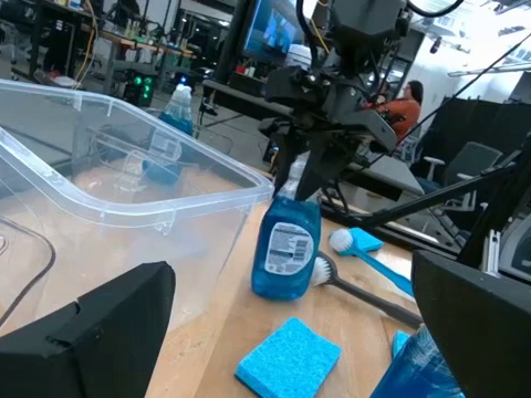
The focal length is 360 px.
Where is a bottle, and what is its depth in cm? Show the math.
Position in the image: (289, 233)
Edge pixels: (277, 299), (304, 154)
Span in pixels = sqrt((304 - 277)^2 + (299 - 154)^2) = 147 px
Real span: about 16.9 cm
Distance from the camera = focal length * real span / span in pixels = 360 * 16.9 / 147 = 41.4 cm
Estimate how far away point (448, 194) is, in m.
0.728
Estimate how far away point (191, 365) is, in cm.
29.4
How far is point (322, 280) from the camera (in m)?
0.475
